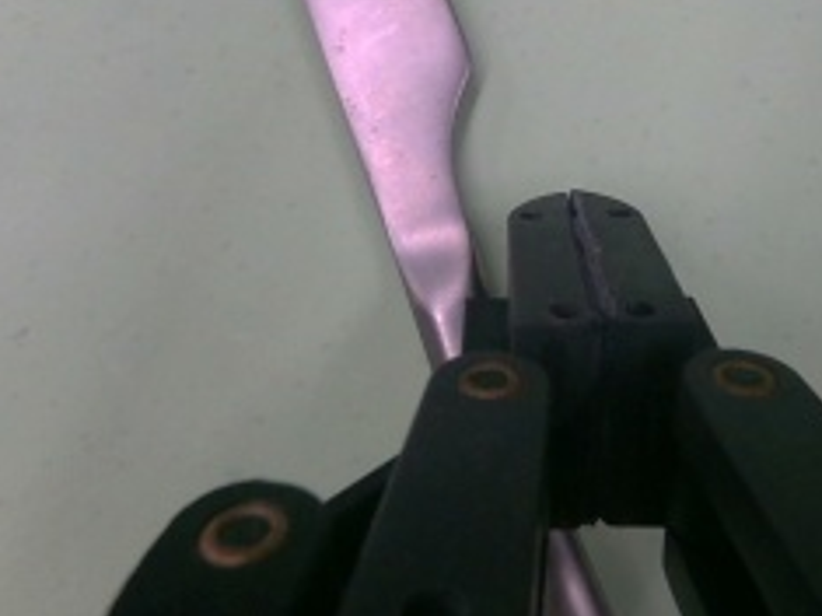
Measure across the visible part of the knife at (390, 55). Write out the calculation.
Actual span: about 2.1 cm
Opposite edges: (334, 75), (460, 32)
Apparent span = sqrt((460 - 334)^2 + (75 - 32)^2) = 133 px
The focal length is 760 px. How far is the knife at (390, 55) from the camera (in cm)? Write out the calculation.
Depth = focal length * actual span / apparent span = 760 * 2.1 / 133 = 12.0 cm
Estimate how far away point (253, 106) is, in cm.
12.1
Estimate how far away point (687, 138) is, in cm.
12.0
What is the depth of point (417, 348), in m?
0.112
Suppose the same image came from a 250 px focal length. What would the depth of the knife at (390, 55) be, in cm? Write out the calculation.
Depth = focal length * actual span / apparent span = 250 * 2.1 / 133 = 3.9 cm
